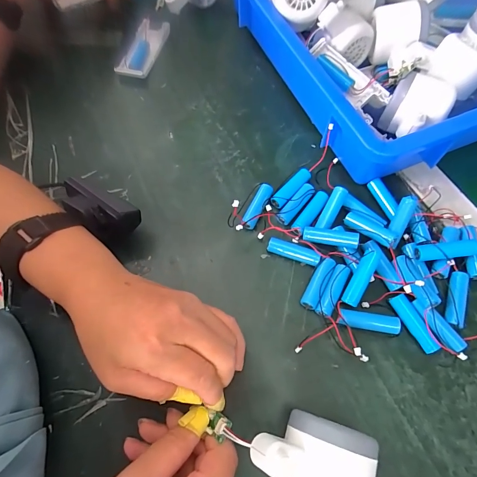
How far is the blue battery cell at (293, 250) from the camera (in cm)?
30.0
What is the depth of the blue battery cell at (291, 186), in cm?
32.5
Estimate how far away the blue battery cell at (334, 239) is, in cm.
29.3
